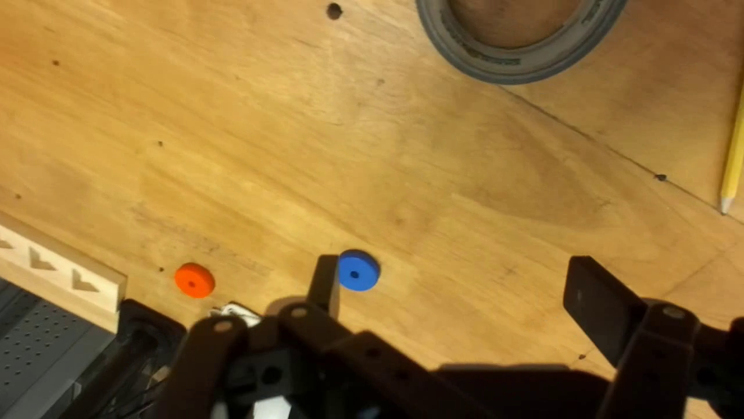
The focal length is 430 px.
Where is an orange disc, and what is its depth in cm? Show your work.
Location: (195, 280)
Opposite edges: (177, 269), (212, 292)
Size in the image = sqrt((212 - 177)**2 + (292 - 269)**2) = 42 px
True size ~ 4.0 cm
Distance = focal length * true size / size in the image = 430 * 4.0 / 42 = 41.0 cm
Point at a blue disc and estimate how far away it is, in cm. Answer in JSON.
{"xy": [359, 271], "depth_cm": 35.0}
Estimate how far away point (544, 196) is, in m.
0.285
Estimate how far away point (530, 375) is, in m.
0.095
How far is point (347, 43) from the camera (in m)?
0.263
